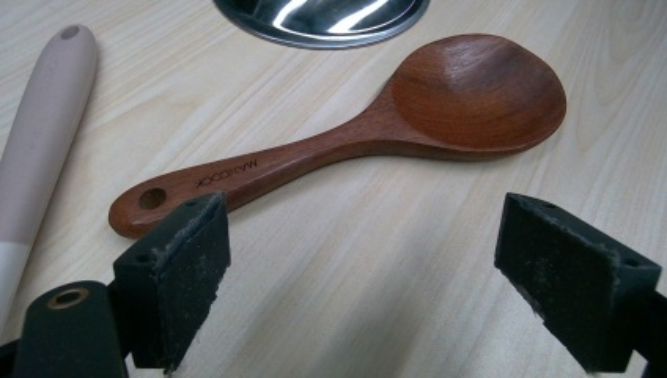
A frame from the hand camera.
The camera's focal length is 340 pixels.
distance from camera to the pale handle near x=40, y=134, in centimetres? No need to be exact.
14
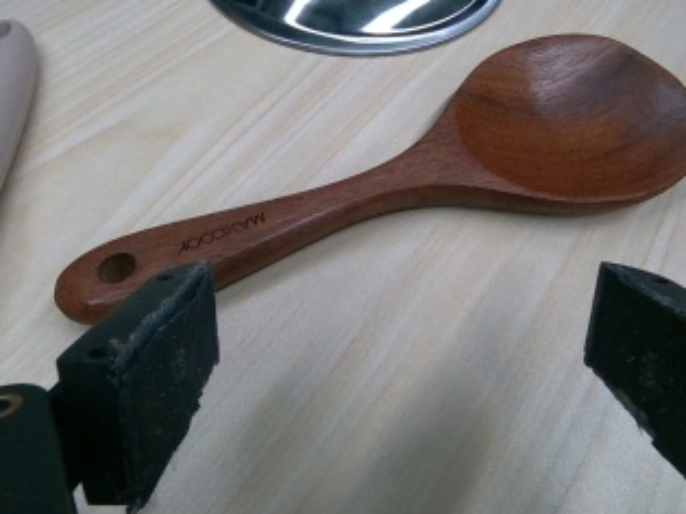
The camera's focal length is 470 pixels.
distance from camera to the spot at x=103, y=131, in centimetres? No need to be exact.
17
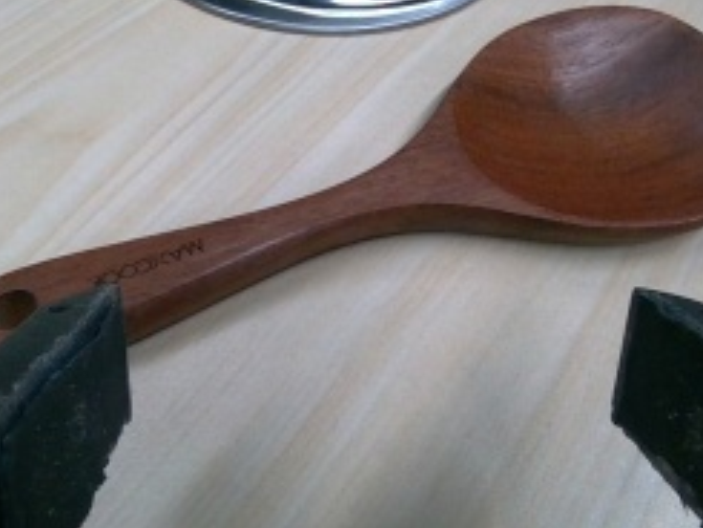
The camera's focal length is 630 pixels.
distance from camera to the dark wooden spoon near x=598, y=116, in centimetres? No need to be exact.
17
